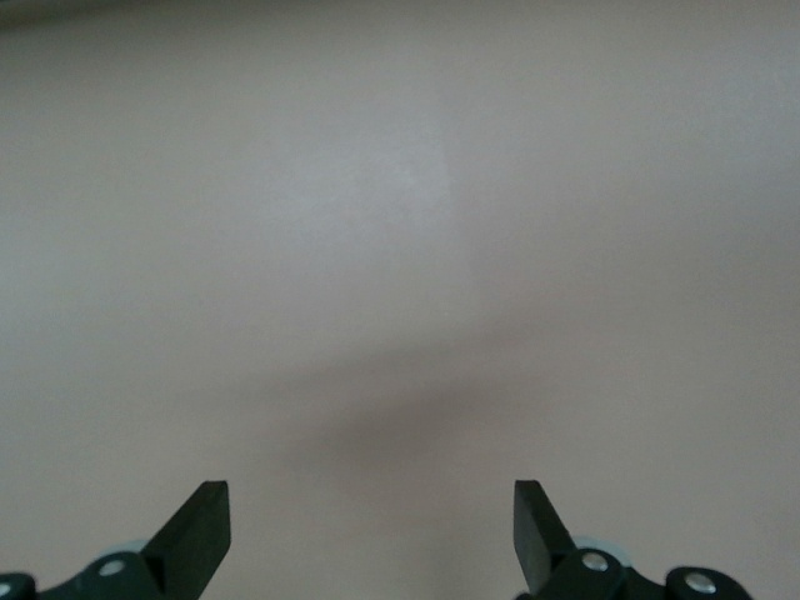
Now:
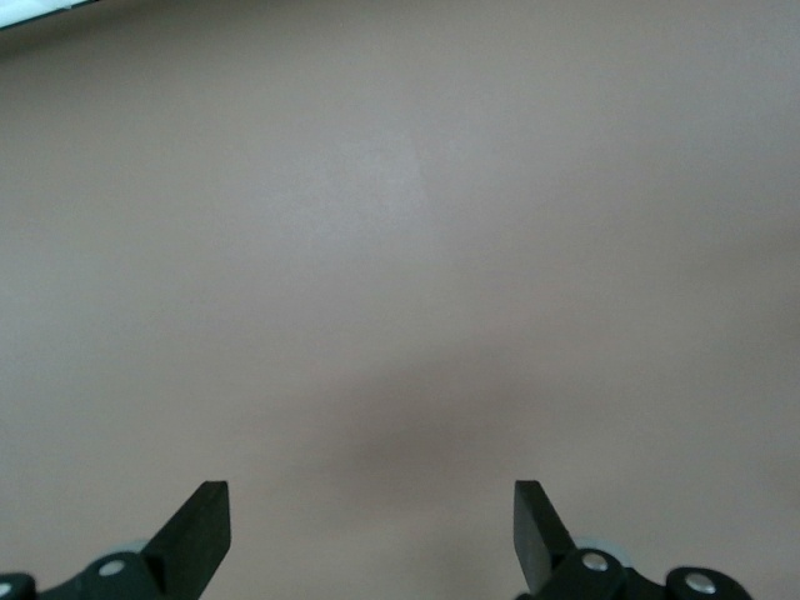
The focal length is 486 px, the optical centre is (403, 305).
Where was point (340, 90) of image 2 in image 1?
[375, 99]
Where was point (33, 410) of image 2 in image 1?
[19, 405]
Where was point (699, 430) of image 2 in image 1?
[702, 469]
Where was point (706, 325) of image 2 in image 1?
[719, 366]
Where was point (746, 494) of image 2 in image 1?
[743, 535]
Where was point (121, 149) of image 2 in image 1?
[139, 138]
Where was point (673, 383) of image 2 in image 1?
[681, 421]
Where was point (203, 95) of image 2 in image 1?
[231, 90]
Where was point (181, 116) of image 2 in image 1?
[206, 110]
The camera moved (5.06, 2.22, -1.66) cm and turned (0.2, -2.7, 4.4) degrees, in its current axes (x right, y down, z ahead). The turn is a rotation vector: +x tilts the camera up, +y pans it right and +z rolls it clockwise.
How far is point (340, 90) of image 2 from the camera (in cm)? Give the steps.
In image 1: (375, 99)
Lens distortion: small
With the camera's turn undone = (375, 99) rotated by (-0.2, 2.7, -4.4) degrees = (382, 103)
Disparity in x = 382 - 340 = 42 px
Pixels from centre = 382 - 403 = -21 px
Depth = (focal length × move right - pixels from centre × move ahead) / disparity = (486 × 5.06 - (-21) × (-1.66)) / 42 = (2459.16 - 34.86) / 42 = 2424.3 / 42 = 57.7 cm
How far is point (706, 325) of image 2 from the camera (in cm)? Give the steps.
In image 1: (719, 366)
Lens distortion: small
With the camera's turn undone = (719, 366) rotated by (-0.2, 2.7, -4.4) degrees = (757, 344)
Disparity in x = 757 - 706 = 51 px
Pixels from centre = 757 - 403 = 354 px
Depth = (focal length × move right - pixels from centre × move ahead) / disparity = (486 × 5.06 - 354 × (-1.66)) / 51 = (2459.16 - (-587.64)) / 51 = 3046.8 / 51 = 59.7 cm
